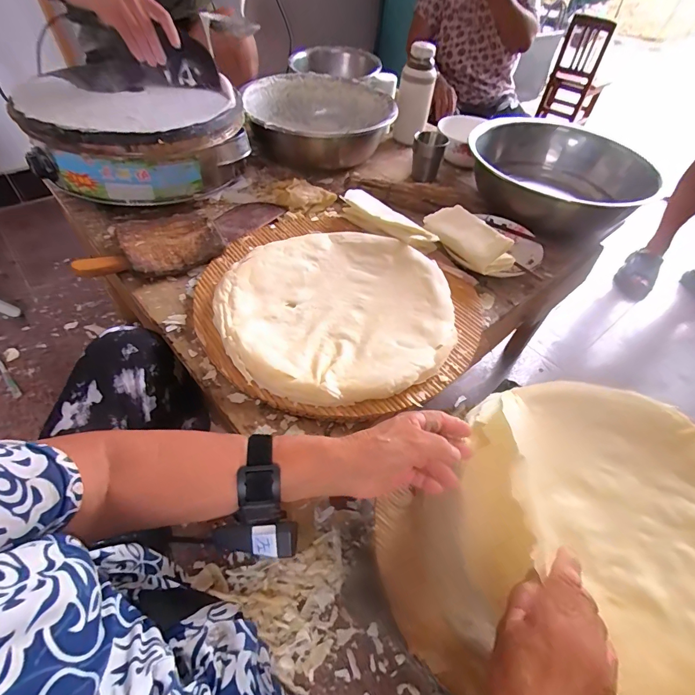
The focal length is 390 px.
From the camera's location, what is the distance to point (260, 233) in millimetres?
693

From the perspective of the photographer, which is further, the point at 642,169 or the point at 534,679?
the point at 642,169

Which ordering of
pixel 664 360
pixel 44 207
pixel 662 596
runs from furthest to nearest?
pixel 44 207 > pixel 664 360 > pixel 662 596

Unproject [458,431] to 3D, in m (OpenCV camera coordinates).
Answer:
(0.119, 0.090, 0.412)

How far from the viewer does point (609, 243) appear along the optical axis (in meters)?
1.647

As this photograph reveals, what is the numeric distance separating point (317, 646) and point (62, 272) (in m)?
1.356

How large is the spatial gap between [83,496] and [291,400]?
0.225 meters

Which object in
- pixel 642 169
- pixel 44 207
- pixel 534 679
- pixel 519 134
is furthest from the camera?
pixel 44 207

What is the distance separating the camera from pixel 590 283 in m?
1.751

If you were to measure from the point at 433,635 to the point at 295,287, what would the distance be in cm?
48.9

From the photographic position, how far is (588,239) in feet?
2.496

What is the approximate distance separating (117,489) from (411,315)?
0.399 m

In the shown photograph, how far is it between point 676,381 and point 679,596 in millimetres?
1027

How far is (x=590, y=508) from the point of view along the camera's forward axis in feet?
1.420

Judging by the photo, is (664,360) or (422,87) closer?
(422,87)

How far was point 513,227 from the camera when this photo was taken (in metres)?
0.742

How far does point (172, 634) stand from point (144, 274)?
479 mm

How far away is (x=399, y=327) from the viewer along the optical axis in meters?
0.536

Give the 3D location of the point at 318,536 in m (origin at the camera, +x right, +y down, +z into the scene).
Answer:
(-0.059, 0.391, 0.799)

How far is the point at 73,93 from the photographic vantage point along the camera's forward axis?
685 millimetres

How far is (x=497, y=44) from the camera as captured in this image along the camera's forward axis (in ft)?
4.618

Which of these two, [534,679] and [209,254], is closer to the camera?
[534,679]

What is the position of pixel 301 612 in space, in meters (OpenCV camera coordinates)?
(-0.086, 0.490, 0.715)
